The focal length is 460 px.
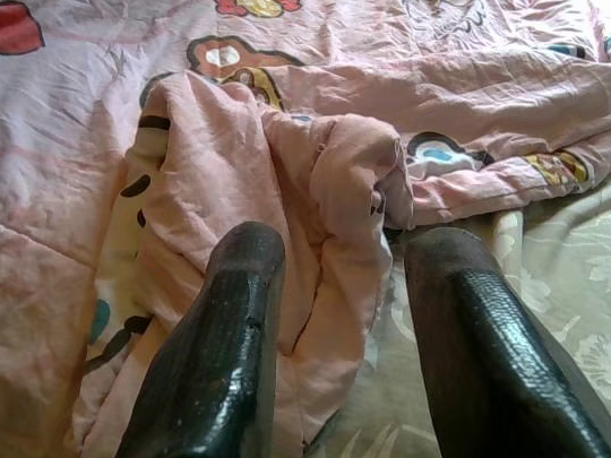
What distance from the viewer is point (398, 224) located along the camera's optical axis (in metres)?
0.392

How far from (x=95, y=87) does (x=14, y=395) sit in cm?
30.9

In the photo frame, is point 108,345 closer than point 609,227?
Yes

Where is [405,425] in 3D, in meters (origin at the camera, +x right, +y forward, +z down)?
(0.070, 0.315, 0.137)

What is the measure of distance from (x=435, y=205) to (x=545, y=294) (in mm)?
125

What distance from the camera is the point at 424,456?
1.009 ft

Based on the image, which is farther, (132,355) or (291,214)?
(291,214)

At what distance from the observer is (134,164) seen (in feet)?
1.222

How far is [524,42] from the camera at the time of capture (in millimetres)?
650

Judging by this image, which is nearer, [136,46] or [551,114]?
[551,114]

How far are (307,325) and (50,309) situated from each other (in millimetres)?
187

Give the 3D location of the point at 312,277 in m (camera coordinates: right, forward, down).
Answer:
(0.005, 0.323, 0.034)

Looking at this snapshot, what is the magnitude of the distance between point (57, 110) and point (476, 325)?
0.483 meters

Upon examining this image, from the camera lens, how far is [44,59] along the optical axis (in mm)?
483

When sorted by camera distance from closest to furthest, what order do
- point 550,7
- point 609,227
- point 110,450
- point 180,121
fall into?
point 110,450 < point 180,121 < point 609,227 < point 550,7

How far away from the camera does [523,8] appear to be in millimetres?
738

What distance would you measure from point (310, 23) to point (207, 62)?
0.177 metres

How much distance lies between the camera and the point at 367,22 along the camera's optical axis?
64.7 centimetres

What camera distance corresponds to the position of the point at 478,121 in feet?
1.500

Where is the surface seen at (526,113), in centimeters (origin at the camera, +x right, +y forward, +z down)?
(22.8, 46.0, -11.9)

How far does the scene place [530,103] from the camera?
1.513 ft

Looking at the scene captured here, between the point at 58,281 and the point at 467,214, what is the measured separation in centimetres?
34.2

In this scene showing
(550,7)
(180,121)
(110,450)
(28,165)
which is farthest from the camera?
(550,7)
